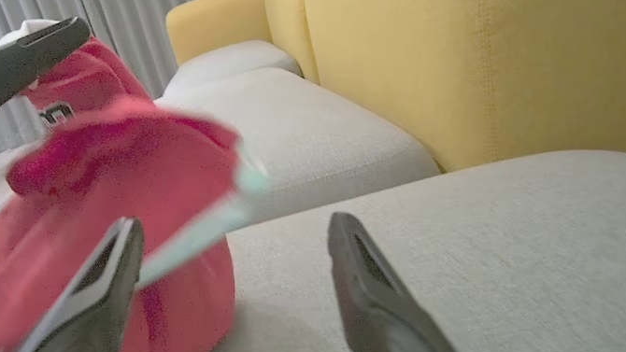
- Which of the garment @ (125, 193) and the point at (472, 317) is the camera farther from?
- The point at (472, 317) is further.
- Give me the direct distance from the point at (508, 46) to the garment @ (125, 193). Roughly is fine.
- Looks like 518 millimetres.
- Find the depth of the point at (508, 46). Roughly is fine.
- That's 582 millimetres.
